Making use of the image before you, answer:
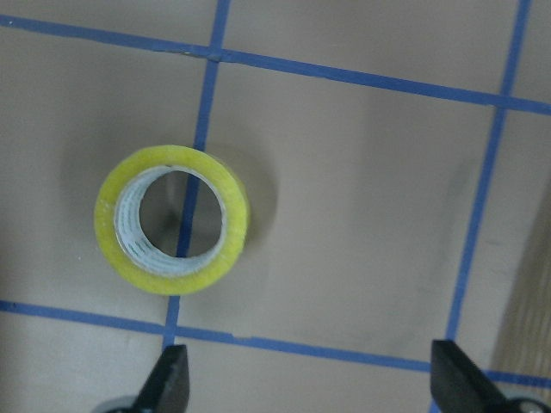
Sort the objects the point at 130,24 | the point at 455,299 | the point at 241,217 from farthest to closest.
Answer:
1. the point at 455,299
2. the point at 130,24
3. the point at 241,217

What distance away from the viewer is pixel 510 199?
0.340m

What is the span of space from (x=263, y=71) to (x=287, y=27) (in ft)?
0.135

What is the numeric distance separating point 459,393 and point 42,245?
13.43 inches

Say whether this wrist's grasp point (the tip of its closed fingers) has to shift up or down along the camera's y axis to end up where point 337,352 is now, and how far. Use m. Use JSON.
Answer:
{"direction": "down", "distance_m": 0.071}

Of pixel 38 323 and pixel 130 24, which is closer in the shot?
pixel 130 24

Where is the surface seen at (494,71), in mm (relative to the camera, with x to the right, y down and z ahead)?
(178, -110, 330)

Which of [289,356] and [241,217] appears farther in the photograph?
[289,356]

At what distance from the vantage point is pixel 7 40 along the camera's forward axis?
32.4 centimetres

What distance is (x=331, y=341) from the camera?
1.150ft

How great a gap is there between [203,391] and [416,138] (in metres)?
0.290

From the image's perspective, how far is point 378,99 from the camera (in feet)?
1.087

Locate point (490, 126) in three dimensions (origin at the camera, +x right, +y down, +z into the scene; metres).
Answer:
(0.176, -0.065, 0.334)

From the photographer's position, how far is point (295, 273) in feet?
1.131

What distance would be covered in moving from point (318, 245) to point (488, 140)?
169 millimetres

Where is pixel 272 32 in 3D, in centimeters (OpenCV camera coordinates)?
(-0.7, -14.0, 32.5)

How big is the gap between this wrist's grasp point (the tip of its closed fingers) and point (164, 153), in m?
0.184

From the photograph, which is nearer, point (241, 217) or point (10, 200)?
point (241, 217)

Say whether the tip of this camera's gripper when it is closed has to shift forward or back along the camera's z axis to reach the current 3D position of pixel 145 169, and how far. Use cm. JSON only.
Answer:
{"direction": "forward", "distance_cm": 12.5}

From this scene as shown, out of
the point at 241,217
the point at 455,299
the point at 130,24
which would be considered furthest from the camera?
the point at 455,299

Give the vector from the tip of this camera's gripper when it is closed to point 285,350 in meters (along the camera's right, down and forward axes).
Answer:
(-0.007, 0.070, 0.192)

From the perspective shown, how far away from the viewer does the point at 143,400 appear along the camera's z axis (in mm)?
110

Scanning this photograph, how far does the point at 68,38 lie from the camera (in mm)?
325

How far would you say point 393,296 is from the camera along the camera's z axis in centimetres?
34.7

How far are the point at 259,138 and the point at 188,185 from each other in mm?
72

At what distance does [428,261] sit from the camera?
34.4 centimetres

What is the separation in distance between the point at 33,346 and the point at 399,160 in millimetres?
359
